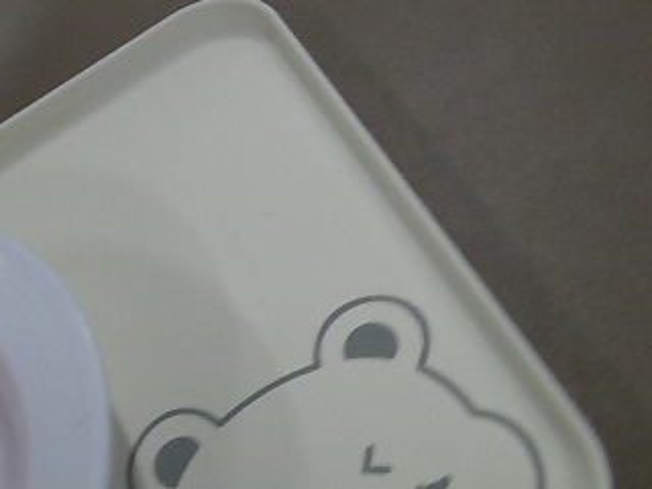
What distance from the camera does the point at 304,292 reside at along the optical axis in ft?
1.004

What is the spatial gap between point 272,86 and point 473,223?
10.2cm

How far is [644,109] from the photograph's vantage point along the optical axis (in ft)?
1.008

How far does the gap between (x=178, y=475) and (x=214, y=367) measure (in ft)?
0.122

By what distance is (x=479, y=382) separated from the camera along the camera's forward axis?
272mm

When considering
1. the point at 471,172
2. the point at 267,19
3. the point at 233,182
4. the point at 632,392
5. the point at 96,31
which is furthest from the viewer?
the point at 96,31

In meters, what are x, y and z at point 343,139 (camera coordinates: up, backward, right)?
(0.036, -0.332, 0.006)

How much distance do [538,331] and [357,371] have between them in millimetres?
54

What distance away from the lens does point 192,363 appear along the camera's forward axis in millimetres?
303

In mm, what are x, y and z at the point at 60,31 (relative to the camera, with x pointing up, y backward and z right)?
(94, -415, -117)

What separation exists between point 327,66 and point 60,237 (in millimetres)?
118

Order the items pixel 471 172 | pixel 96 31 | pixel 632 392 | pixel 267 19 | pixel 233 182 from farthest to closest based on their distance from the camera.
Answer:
1. pixel 96 31
2. pixel 267 19
3. pixel 233 182
4. pixel 471 172
5. pixel 632 392

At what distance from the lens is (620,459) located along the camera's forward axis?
0.252m

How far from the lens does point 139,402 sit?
0.301 m

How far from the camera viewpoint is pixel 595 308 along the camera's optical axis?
0.277 metres

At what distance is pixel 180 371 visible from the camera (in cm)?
30.3

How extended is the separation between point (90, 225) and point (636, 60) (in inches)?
7.70

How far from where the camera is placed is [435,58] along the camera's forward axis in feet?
1.126

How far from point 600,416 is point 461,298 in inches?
2.07

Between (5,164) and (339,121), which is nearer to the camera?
(339,121)

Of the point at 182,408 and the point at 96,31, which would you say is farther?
the point at 96,31

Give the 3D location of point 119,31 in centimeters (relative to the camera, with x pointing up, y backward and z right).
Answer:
(9.1, -40.3, -8.8)

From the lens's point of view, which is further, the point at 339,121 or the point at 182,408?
the point at 339,121
